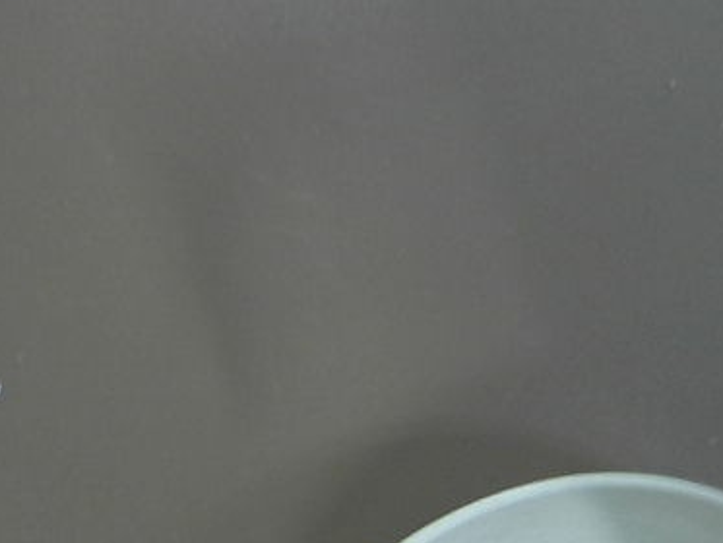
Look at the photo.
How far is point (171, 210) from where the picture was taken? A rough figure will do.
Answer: 22 centimetres
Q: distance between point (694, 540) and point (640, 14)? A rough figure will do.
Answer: 15 centimetres
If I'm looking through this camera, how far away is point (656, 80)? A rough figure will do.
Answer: 27 centimetres
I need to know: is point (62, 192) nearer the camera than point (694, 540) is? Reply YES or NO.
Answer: YES
